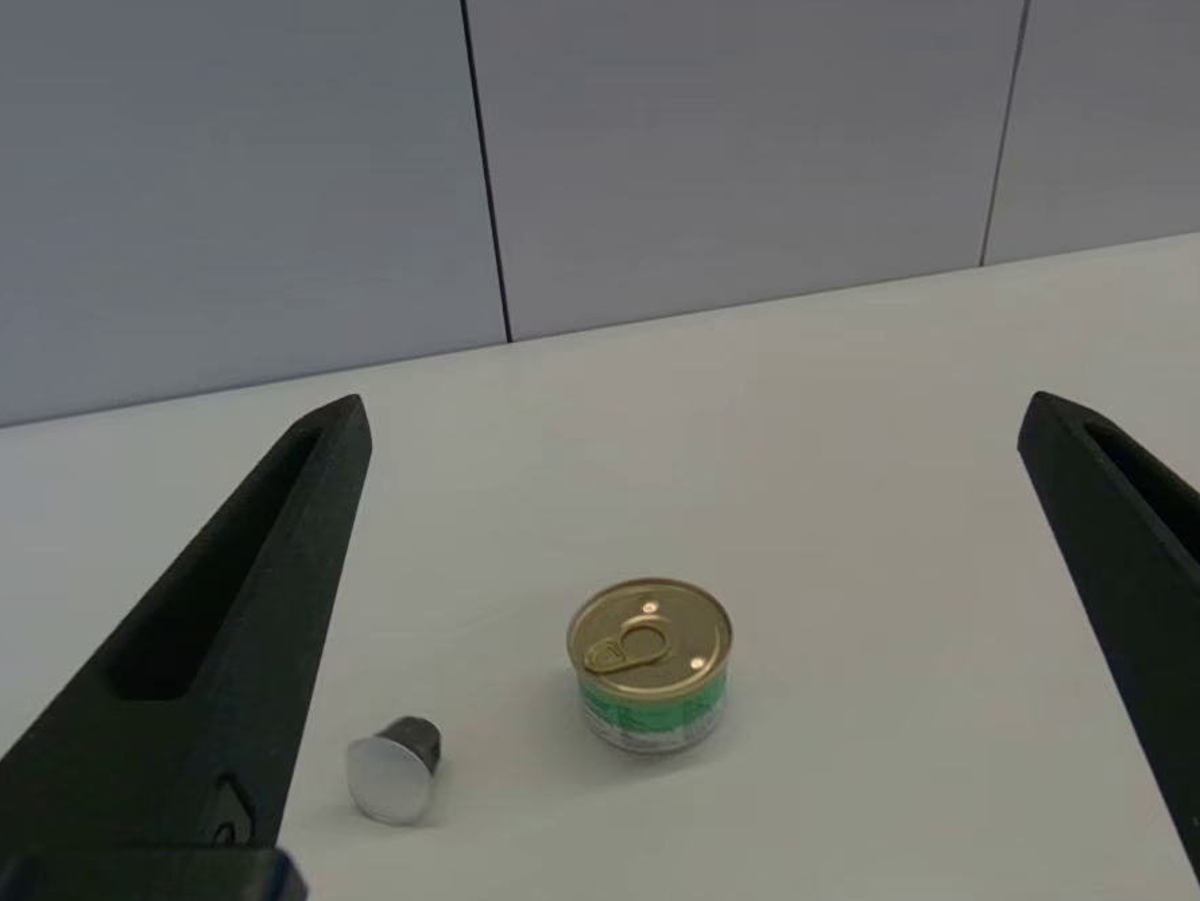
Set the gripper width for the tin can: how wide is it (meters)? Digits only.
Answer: 0.060
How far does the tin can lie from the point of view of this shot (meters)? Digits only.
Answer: 0.356
